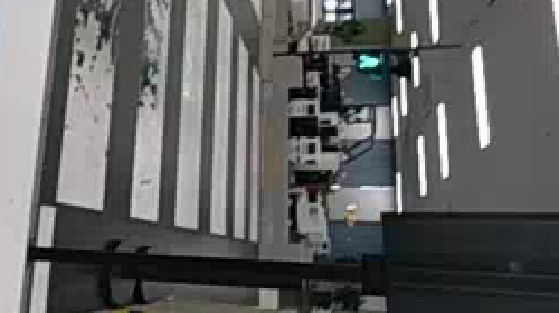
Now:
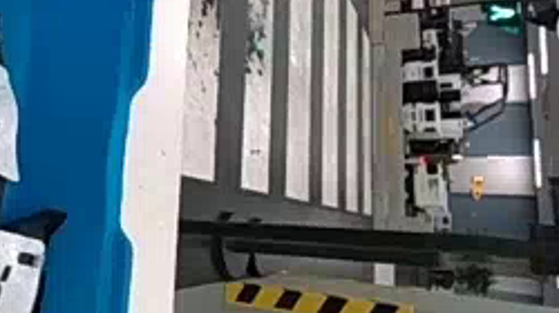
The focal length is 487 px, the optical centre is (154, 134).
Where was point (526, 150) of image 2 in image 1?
[391, 182]
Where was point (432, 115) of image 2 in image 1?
[313, 148]
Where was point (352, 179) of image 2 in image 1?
[239, 208]
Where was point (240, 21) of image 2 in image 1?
[134, 56]
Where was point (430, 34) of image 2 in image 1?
[313, 75]
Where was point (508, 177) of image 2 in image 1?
[377, 206]
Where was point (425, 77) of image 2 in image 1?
[308, 113]
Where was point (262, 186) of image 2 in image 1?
[152, 215]
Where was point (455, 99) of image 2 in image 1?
[332, 135]
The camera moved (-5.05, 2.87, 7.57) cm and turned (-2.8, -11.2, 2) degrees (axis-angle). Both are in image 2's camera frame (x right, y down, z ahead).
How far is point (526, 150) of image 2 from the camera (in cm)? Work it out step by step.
In image 1: (391, 182)
Lens distortion: small
Corrected for the turn = (391, 182) rotated by (2.8, 11.2, -2) degrees = (523, 151)
Parallax in x = 523 - 526 = -3 px, too small to triangulate
Depth ≈ 633.9 cm
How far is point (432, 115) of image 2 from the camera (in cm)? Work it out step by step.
In image 1: (313, 148)
Lens distortion: small
Corrected for the turn = (313, 148) rotated by (2.8, 11.2, -2) degrees = (427, 116)
Parallax in x = 427 - 432 = -5 px, too small to triangulate
Depth ≈ 684.5 cm
